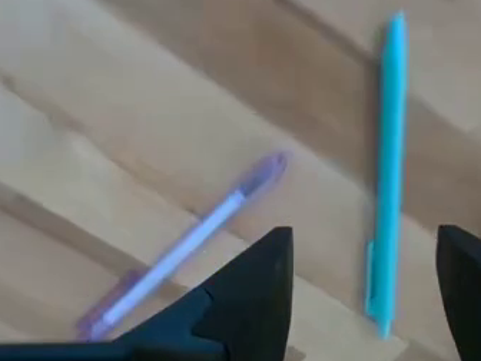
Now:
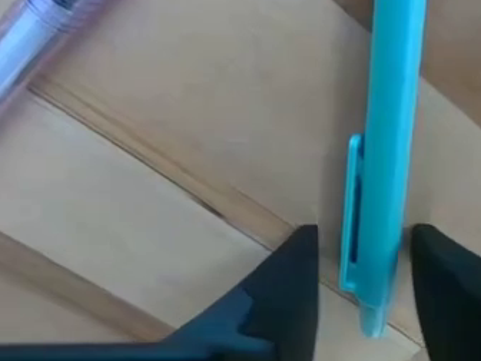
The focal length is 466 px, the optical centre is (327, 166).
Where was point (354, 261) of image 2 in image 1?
[373, 298]
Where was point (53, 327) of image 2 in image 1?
hidden
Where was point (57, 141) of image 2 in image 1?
[234, 249]
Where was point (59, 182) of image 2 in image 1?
hidden
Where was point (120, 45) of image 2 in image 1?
[267, 208]
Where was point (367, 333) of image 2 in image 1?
[380, 337]
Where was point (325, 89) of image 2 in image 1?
[357, 222]
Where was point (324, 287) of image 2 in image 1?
[358, 313]
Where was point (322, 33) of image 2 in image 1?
[356, 199]
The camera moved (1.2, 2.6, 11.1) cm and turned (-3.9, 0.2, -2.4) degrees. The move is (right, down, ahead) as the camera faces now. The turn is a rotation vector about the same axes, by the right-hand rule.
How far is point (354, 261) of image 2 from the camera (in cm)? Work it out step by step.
Match in image 1: (373, 298)
Lens distortion: small
Corrected for the turn = (373, 298) rotated by (3.9, -0.2, 2.4) degrees = (366, 266)
Shift in x = 366 - 354 = 12 px
Pixels from centre = 366 - 327 = 39 px
Depth = (focal length · move right - pixels from centre · move ahead) / shift = (466 · 1.2 - 39 · 11.1) / 12 = (559.2 - 432.9) / 12 = 126.3 / 12 = 10.5 cm
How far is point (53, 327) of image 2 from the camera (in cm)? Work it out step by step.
Match in image 1: hidden, so can't triangulate
Estimated depth ≈ 11.4 cm
